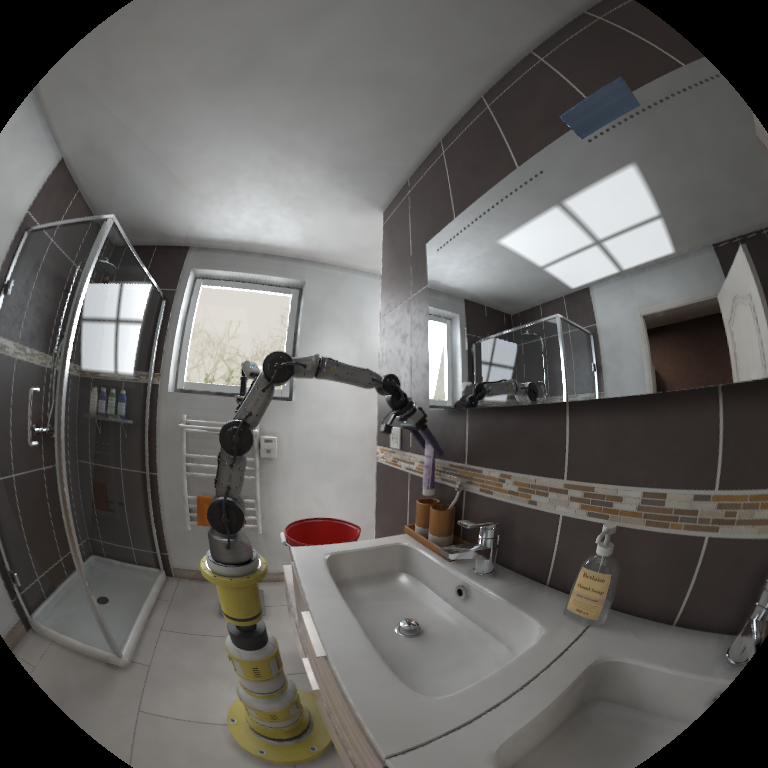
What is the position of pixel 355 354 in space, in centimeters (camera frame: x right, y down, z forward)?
(-21.1, -21.9, 203.5)

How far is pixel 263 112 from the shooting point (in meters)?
0.67

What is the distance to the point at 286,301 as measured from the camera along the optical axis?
5.16 metres

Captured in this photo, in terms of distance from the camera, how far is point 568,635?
0.23 m

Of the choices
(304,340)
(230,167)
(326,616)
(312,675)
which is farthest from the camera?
(304,340)

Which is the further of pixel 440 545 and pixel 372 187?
pixel 372 187

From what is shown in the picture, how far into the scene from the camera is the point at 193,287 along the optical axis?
5.484ft

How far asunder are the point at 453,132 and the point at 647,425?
4.008ft

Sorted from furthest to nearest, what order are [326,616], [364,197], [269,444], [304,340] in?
[304,340] → [269,444] → [364,197] → [326,616]

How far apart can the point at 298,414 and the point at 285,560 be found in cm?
108.8

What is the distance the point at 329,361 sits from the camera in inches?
26.12

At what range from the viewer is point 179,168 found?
32.91 inches

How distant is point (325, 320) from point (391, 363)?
990 millimetres

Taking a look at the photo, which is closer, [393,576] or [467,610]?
[467,610]

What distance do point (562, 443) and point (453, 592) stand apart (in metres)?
0.41

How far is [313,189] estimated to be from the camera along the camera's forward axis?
1.21 m

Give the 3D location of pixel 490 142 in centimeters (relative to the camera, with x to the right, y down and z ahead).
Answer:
(34.8, -78.8, 61.0)

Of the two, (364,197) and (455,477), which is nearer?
(455,477)

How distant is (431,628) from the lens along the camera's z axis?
16.67 inches

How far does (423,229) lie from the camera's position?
3.251ft

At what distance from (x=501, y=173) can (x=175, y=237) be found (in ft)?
6.77

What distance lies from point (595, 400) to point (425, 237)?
0.87 meters

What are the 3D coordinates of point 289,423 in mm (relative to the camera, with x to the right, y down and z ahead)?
(-637, 266, 1778)
